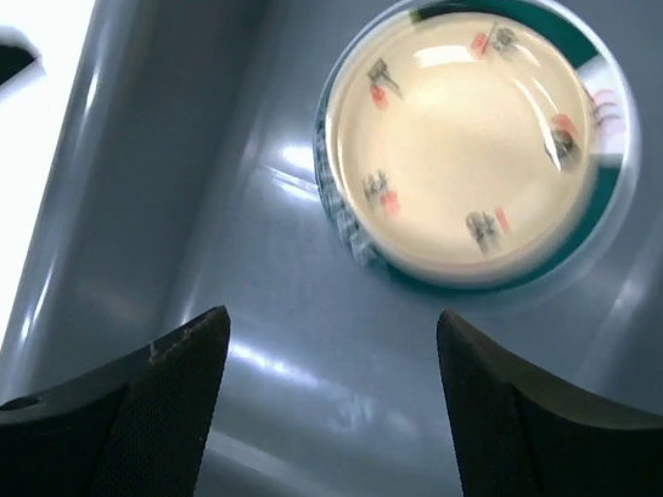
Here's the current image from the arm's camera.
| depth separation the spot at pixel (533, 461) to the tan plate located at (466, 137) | 0.233 meters |
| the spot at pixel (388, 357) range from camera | 0.359 meters |
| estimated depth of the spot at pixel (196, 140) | 0.309 meters |
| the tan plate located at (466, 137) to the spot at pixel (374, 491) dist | 0.281 meters |
